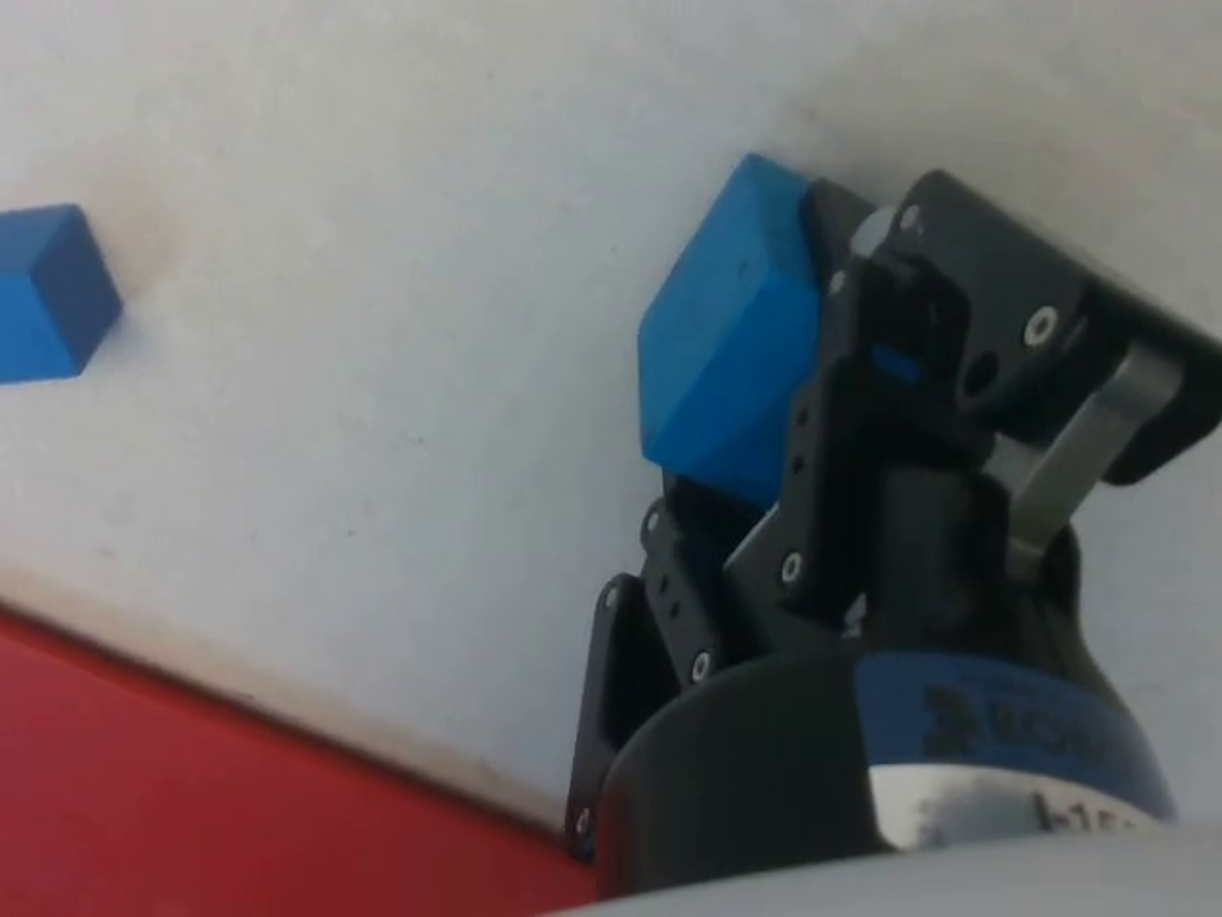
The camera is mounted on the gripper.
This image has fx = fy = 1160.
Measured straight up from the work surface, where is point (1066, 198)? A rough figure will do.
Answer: 0 mm
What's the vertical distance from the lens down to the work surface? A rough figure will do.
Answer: 247 mm
